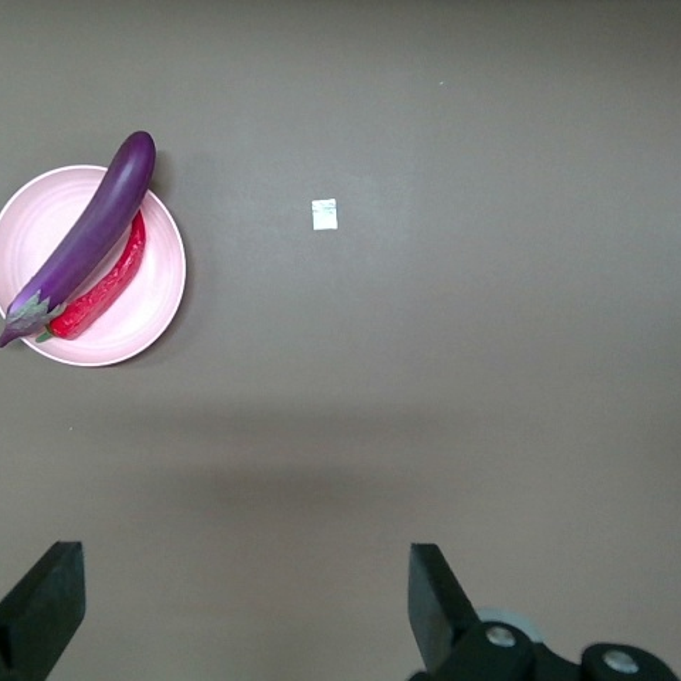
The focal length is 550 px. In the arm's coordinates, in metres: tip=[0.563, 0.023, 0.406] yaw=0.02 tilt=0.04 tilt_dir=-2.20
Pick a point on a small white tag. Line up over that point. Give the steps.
Small white tag: at (324, 214)
Where the gripper would land: (283, 358)
Offset right in the image ≈ 0.044 m
Offset up in the image ≈ 0.147 m
Image right, in the arm's axes = (cos(yaw), sin(yaw)) = (cos(0.02), sin(0.02)) = (1.000, 0.020)
Image up, in the arm's axes = (-sin(yaw), cos(yaw)) = (-0.020, 1.000)
Move = offset right * image right + offset up * image up = 0.044 * (1.000, 0.020) + 0.147 * (-0.020, 1.000) = (0.041, 0.148) m
Goal = tip + move = (0.563, 0.023) + (0.041, 0.148) = (0.604, 0.171) m
Length of the move = sqrt(0.041^2 + 0.148^2) = 0.154 m
Already lined up (within 0.02 m)? 0.154 >= 0.02, so no
